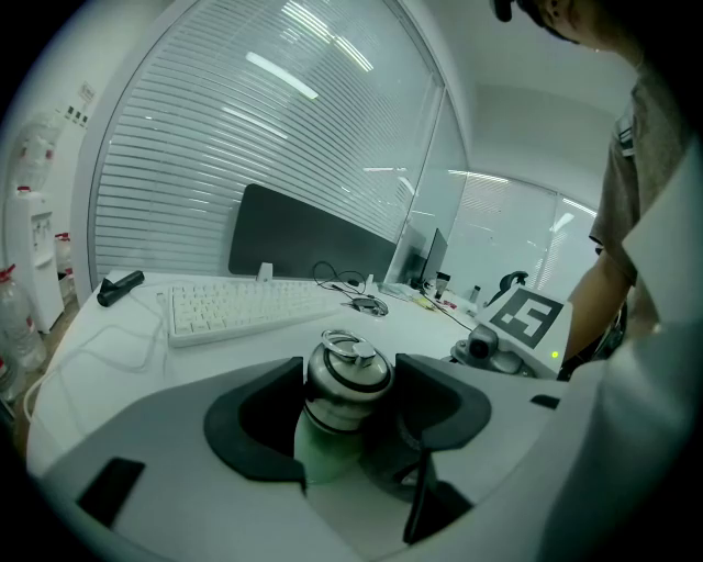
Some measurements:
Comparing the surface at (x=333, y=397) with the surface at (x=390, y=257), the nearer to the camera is the surface at (x=333, y=397).
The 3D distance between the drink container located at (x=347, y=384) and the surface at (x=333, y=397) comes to 1.0 cm.
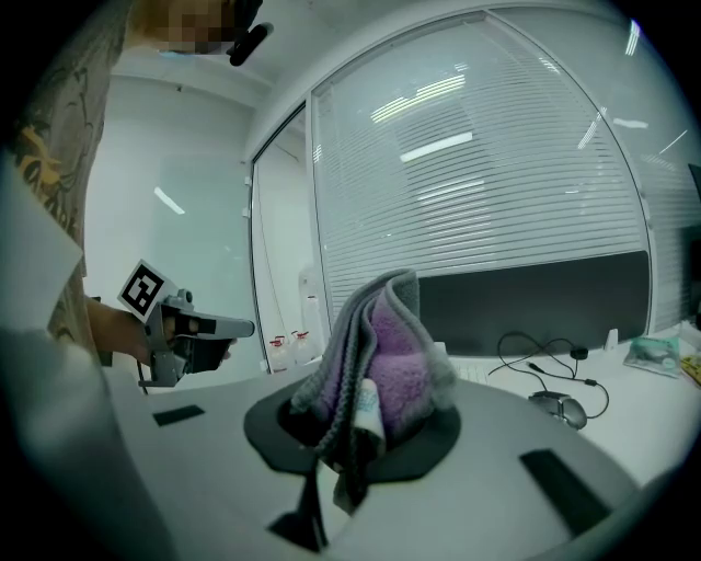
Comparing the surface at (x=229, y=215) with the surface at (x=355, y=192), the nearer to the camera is the surface at (x=355, y=192).
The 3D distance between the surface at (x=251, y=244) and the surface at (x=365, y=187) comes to 125.4 cm.
